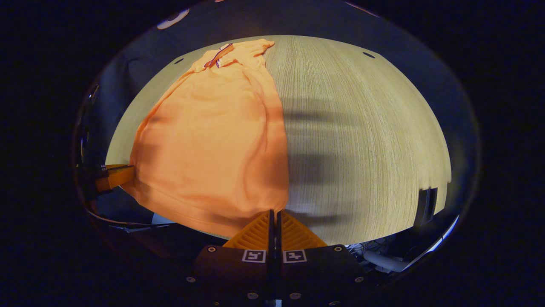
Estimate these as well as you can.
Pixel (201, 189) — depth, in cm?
14 cm
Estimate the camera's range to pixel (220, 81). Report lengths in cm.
20 cm
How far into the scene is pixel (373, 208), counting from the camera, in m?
0.12 m
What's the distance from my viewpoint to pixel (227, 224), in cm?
13 cm
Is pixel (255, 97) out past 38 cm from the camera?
no
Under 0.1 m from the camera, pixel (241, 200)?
no
